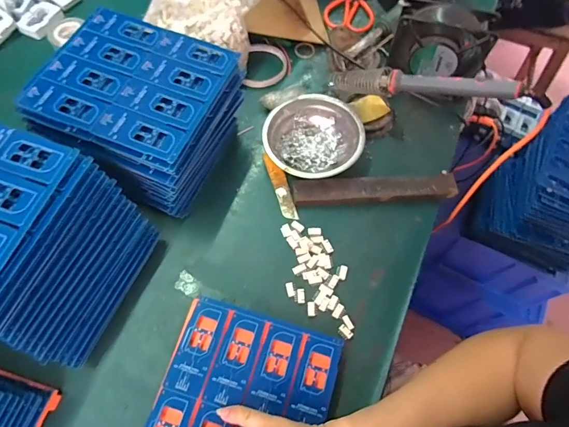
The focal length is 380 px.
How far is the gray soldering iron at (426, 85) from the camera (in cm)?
43.4
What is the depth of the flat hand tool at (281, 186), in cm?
49.3
